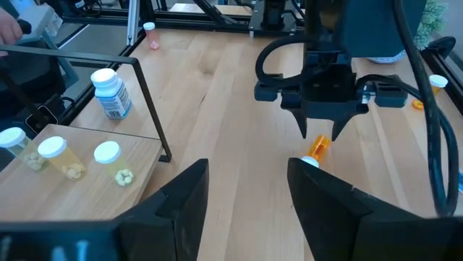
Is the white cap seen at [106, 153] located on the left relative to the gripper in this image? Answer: yes
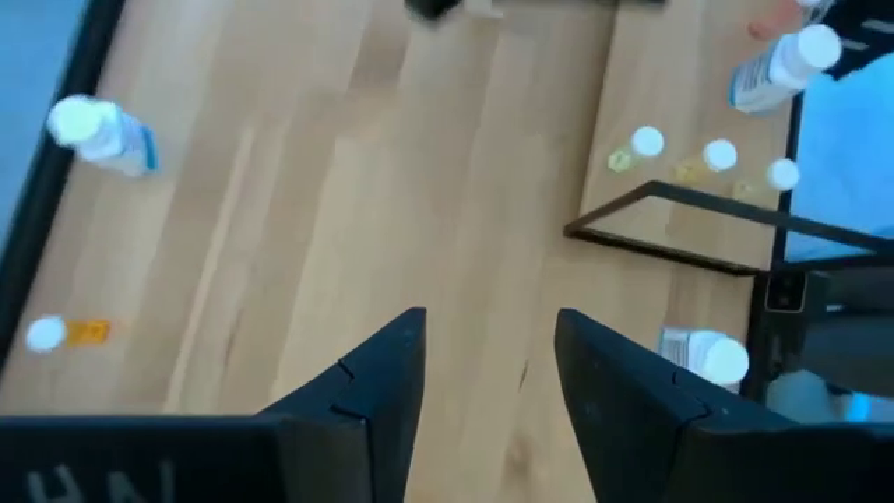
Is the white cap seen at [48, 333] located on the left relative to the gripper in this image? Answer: yes
